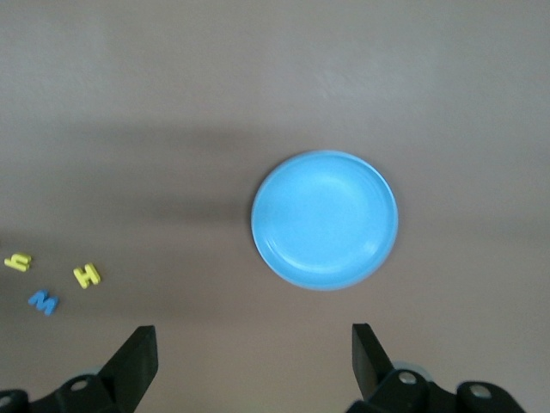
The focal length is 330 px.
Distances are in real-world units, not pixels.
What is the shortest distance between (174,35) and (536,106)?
0.47 metres

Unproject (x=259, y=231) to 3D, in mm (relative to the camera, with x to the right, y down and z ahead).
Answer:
(-24, 32, 465)

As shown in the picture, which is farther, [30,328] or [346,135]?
[30,328]

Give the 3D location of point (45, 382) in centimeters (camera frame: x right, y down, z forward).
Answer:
(-40.4, 30.4, 57.5)

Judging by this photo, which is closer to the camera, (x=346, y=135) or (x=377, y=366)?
(x=377, y=366)

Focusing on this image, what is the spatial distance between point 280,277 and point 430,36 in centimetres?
37.7

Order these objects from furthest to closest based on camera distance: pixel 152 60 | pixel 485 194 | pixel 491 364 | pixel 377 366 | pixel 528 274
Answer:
pixel 491 364, pixel 528 274, pixel 485 194, pixel 152 60, pixel 377 366

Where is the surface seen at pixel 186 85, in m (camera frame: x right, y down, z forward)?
(-0.118, -0.159, 0.431)

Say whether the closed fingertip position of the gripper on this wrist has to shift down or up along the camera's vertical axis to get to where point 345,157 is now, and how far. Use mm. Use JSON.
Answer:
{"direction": "up", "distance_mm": 125}

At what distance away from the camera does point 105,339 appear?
0.55 m

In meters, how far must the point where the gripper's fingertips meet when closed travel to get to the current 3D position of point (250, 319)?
0.38

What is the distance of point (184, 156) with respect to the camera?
17.98 inches

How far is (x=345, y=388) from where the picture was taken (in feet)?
1.81

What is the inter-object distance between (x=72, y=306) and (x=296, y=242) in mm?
376

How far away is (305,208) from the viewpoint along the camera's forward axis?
0.47 meters

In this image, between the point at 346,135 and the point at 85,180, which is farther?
the point at 85,180

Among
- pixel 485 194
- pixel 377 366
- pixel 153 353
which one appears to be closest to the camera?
pixel 377 366

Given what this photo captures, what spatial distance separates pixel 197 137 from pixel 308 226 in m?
0.20

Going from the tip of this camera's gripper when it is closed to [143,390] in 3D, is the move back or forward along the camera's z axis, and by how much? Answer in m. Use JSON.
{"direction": "back", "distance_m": 0.029}

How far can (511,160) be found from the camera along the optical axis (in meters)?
0.44

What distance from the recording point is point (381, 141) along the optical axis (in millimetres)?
441

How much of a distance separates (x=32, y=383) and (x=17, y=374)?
0.03 metres

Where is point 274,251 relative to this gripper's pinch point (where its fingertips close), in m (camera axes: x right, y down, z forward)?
(0.007, 0.003, 0.315)

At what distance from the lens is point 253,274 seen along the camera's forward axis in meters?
0.50

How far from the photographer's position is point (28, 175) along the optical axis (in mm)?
471

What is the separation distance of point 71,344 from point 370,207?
533 millimetres

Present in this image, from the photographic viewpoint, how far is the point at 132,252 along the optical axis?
1.637 ft
